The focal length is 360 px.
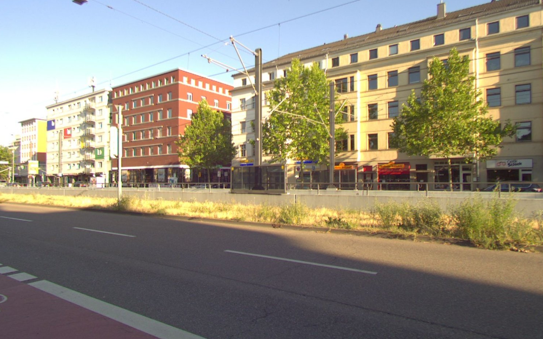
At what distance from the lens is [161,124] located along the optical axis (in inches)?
2537

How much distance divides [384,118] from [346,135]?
20.6 ft

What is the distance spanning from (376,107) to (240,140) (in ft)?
66.7

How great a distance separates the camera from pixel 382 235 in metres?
8.41

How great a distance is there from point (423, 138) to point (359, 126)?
30.7 ft

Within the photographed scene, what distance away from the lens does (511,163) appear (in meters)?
35.7

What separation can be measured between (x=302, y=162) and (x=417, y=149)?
13.1m

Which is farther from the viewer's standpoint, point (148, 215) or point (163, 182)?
point (163, 182)

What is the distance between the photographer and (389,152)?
41.9 metres

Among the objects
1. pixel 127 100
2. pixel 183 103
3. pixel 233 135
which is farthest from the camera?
pixel 127 100

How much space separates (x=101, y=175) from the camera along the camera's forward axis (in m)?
75.0

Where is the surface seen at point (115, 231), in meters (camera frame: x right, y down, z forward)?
(-4.33, 1.67, 9.76)

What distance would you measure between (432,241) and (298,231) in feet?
10.2

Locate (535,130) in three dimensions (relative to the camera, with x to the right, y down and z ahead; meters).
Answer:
(23.71, -3.42, 34.81)

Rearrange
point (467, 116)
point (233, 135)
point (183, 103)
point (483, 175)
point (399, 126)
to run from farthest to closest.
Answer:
1. point (183, 103)
2. point (233, 135)
3. point (483, 175)
4. point (399, 126)
5. point (467, 116)

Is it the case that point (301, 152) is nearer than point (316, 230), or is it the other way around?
point (316, 230)

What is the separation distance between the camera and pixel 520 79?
35477 millimetres

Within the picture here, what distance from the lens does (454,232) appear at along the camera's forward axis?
8.13 metres

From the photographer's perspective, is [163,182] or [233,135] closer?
[233,135]

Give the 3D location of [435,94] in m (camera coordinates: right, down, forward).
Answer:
(14.12, -6.36, 32.78)

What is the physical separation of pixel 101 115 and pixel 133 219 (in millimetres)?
71941

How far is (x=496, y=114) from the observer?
120 feet

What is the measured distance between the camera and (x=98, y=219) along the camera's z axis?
42.2ft
